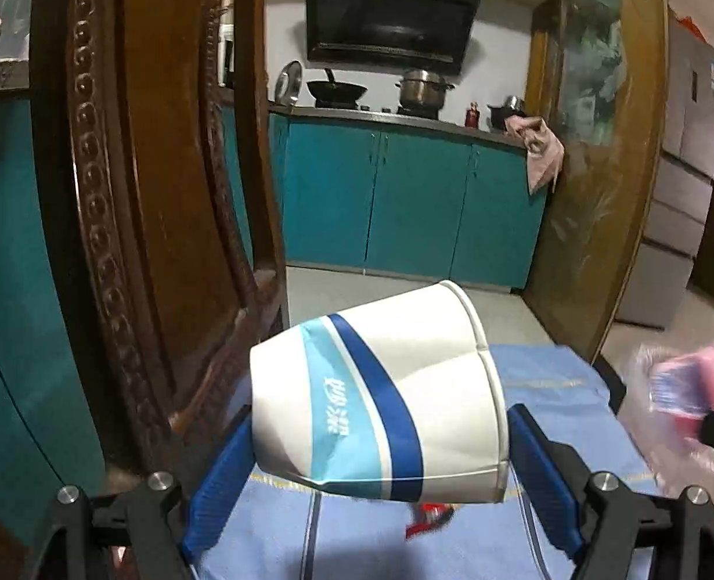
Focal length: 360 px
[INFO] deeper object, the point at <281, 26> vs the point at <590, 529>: the point at <281, 26>
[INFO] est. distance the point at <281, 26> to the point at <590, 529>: 2.356 meters
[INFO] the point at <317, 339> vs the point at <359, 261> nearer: the point at <317, 339>
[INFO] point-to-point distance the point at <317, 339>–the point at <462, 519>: 0.195 meters
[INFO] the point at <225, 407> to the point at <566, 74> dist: 1.958 meters
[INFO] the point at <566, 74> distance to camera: 1.318 meters
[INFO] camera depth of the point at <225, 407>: 0.228 meters
